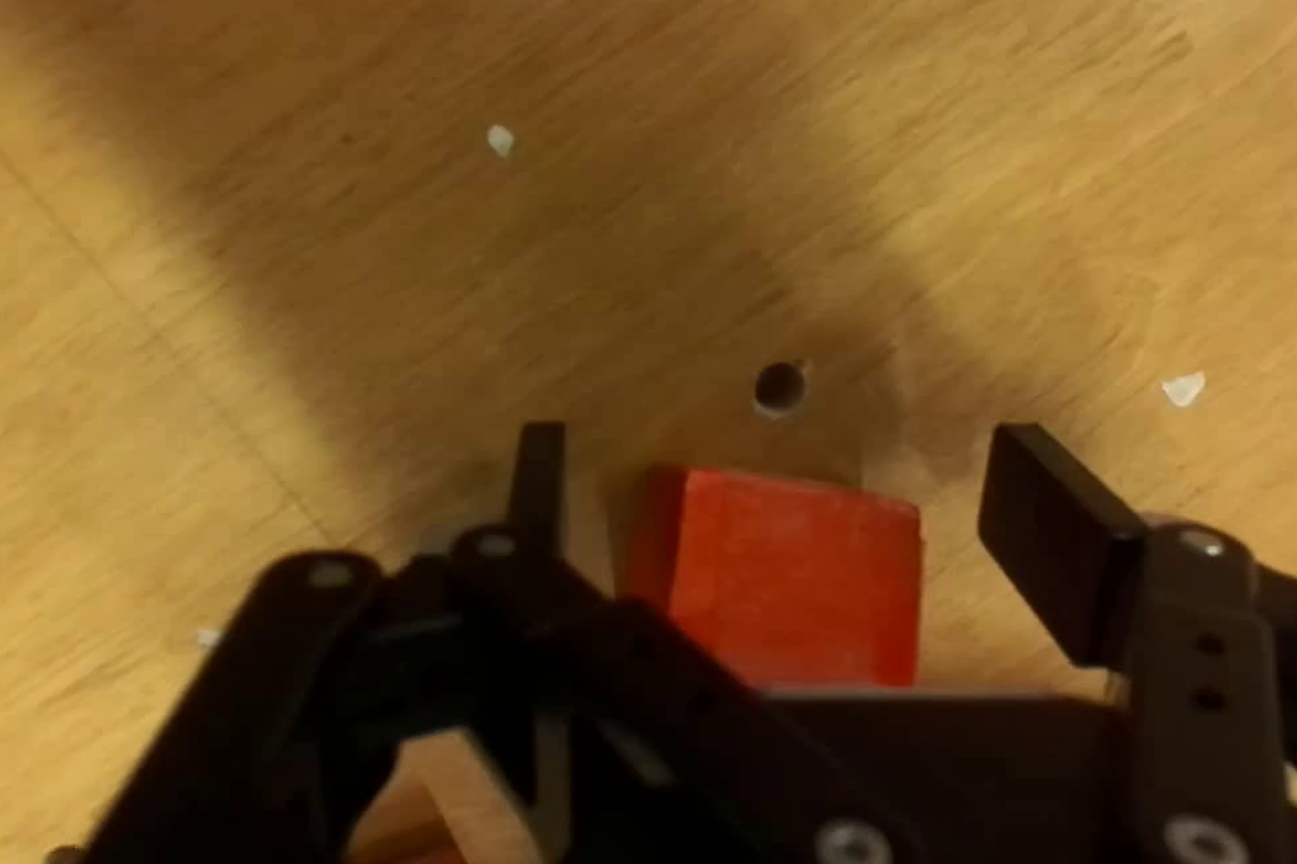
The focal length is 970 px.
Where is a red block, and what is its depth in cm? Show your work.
Pixel: (775, 560)
Edge pixels: (629, 563), (918, 602)
Apparent size = √((918 - 629)² + (602 - 563)²) = 292 px
Real size ≈ 4.7 cm
Distance from the camera = focal length × real size / apparent size = 970 × 4.7 / 292 = 15.6 cm
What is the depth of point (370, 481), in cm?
17.0
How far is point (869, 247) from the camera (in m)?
0.17
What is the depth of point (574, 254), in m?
0.16
